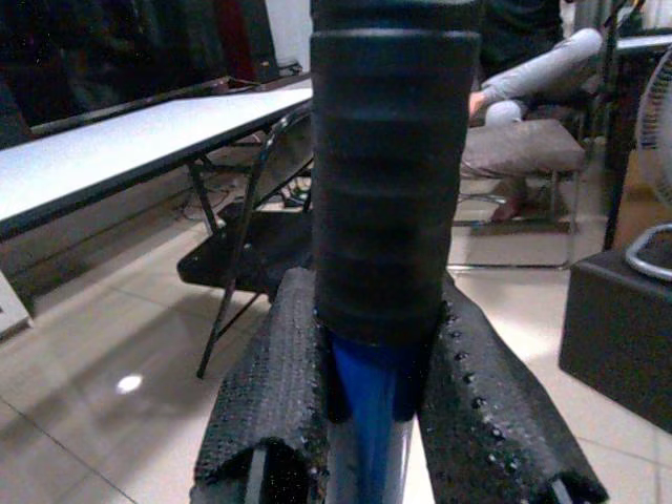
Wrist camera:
Between the black grip near [393, 156] and the surface at [439, 152], the distance is 7 mm.
The camera is separated from the surface at [203, 258] by 1020 mm.
Looking through the camera, the black grip near [393, 156] is about 59 mm away.
The seat near [525, 147] is at a depth of 1251 mm.
